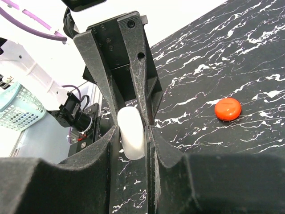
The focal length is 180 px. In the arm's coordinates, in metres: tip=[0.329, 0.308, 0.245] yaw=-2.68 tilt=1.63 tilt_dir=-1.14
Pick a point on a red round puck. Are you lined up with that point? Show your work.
Red round puck: pixel (227, 109)
Where the gripper would land if it went straight down: (134, 129)
Gap right in the picture: about 0.088 m
Gap up in the picture: about 0.138 m
Picture right, in the arm's axes = (cos(yaw), sin(yaw)) = (cos(-2.68), sin(-2.68)) = (-0.895, -0.445)
Picture up, in the arm's axes = (-sin(yaw), cos(yaw)) = (0.445, -0.895)
Move = gap right * picture right + gap up * picture up = 0.088 * (-0.895, -0.445) + 0.138 * (0.445, -0.895) = (-0.017, -0.163) m
Goal = tip + move = (0.329, 0.308) + (-0.017, -0.163) = (0.312, 0.145) m
Length of the move = sqrt((-0.017)^2 + (-0.163)^2) = 0.164 m
Lined up (within 0.02 m)? 0.164 >= 0.02, so no
